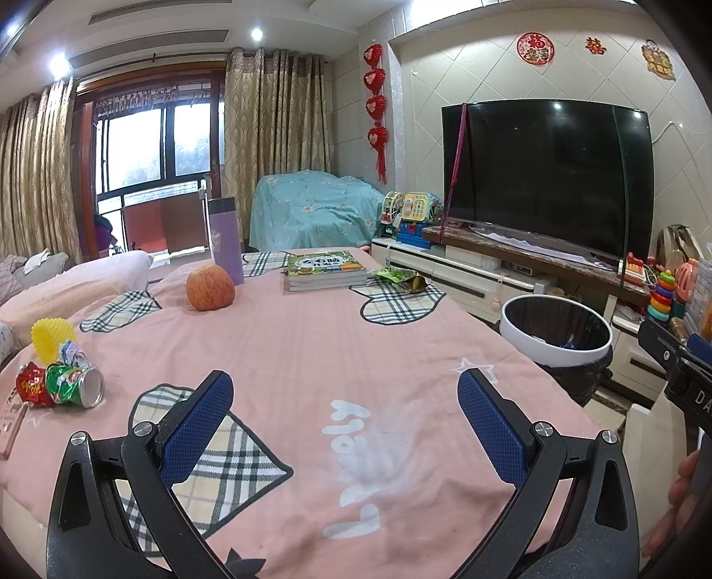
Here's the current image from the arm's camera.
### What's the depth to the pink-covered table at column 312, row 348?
0.347 m

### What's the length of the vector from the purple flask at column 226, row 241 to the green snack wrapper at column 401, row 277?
0.365 m

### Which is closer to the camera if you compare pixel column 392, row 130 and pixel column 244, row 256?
Pixel column 244, row 256

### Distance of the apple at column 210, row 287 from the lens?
0.443 m

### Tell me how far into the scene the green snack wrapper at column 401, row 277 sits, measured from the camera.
0.522 m

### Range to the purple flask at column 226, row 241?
0.533 m

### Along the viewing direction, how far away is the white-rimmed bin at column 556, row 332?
0.388 m

